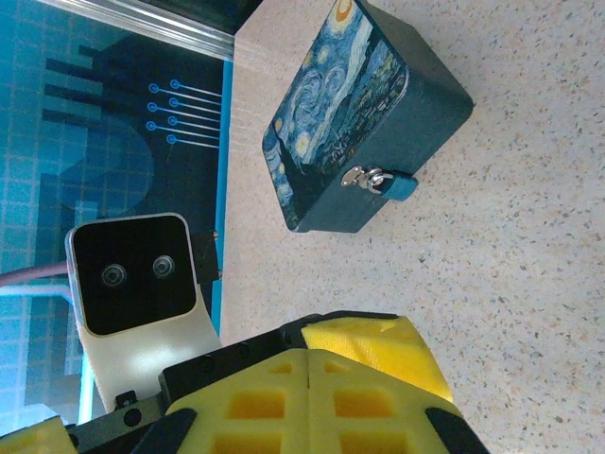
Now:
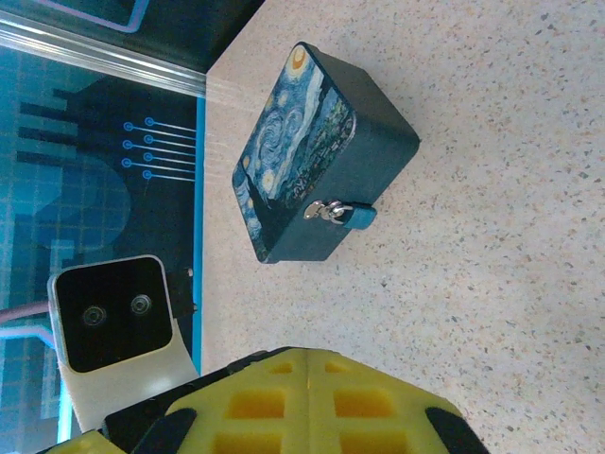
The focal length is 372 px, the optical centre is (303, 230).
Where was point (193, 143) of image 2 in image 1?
[218, 108]
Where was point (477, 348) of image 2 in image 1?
[526, 332]
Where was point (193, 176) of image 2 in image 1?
[217, 143]
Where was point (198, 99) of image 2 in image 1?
[225, 63]
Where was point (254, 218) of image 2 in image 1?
[285, 184]
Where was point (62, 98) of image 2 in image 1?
[88, 56]
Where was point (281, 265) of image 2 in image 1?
[308, 235]
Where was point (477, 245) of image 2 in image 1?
[535, 221]
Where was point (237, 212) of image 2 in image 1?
[264, 179]
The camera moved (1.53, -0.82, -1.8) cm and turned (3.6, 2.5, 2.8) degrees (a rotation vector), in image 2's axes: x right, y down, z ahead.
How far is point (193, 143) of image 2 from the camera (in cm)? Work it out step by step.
In image 1: (218, 108)
Lens distortion: small
Without the rotation = (218, 108) rotated by (-3.6, -2.5, -2.8) degrees = (197, 137)
Parallax in y = 137 - 143 = -6 px, too small to triangulate
Estimated depth ≈ 80.3 cm
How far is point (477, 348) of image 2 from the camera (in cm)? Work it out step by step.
In image 1: (526, 332)
Lens distortion: small
Without the rotation = (526, 332) rotated by (-3.6, -2.5, -2.8) degrees = (513, 344)
Parallax in x = 513 - 477 = 36 px
Pixels from centre = 513 - 303 = 210 px
Depth = (focal length × move right - pixels from centre × move ahead) / parallax = (372 × 1.53 - 210 × (-1.8)) / 36 = (569.16 - (-378)) / 36 = 947.16 / 36 = 26.3 cm
